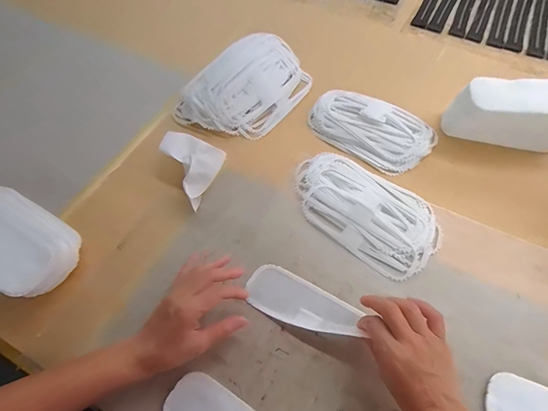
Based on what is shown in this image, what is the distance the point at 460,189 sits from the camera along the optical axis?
1.684 feet

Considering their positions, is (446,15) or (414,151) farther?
(446,15)

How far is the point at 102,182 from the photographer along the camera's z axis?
20.08 inches

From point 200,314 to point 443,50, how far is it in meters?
0.707

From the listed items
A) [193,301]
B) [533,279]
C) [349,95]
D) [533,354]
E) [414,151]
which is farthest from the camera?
[349,95]

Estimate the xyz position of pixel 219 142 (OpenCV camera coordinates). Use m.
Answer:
(-0.099, -0.115, 0.566)

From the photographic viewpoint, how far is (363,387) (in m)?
0.379

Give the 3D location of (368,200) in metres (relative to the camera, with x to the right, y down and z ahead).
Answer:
(0.149, -0.008, 0.491)

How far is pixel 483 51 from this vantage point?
26.03 inches

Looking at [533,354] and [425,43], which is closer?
[533,354]

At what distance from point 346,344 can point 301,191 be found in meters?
0.234

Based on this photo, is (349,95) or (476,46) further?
(476,46)

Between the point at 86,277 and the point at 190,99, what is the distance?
34.3 cm

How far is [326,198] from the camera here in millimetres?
494

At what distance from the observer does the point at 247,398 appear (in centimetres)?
37.0

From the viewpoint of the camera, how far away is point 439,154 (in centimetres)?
53.9

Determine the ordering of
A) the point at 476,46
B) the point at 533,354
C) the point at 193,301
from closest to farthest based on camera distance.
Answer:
1. the point at 193,301
2. the point at 533,354
3. the point at 476,46

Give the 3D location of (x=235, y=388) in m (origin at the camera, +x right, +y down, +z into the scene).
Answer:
(-0.046, 0.219, 0.373)

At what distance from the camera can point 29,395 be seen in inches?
12.46

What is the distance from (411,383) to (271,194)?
314mm

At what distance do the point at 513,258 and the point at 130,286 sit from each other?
0.552 meters

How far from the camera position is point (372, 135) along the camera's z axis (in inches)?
21.39

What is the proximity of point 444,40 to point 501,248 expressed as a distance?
0.476 m
